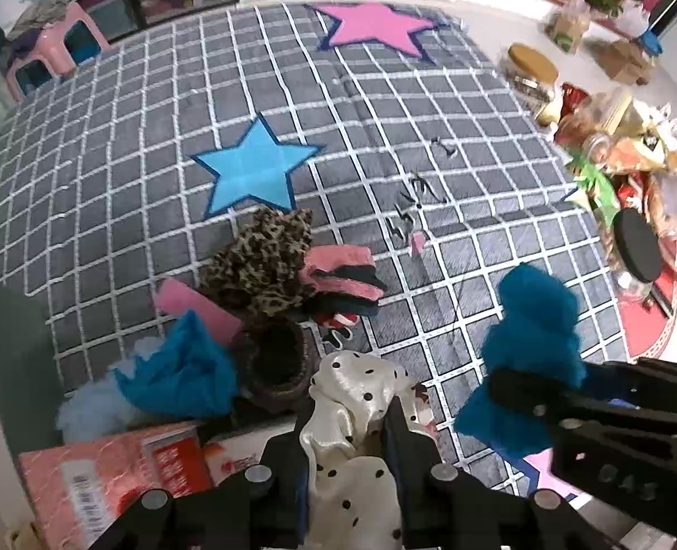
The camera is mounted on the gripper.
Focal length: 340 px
farther from camera (the grey checked quilt near column 386, row 125 vs the blue cloth near column 179, row 371): the grey checked quilt
the cream polka-dot scrunchie near column 352, row 477 camera range: 7.4 centimetres
deeper of the dark brown scrunchie near column 277, row 365 and the pink printed box near column 100, row 488: the dark brown scrunchie
the leopard scrunchie near column 263, row 259 range from camera: 23.3 centimetres
depth order the surface at column 328, row 43 vs the surface at column 100, row 150 - farther: the surface at column 328, row 43
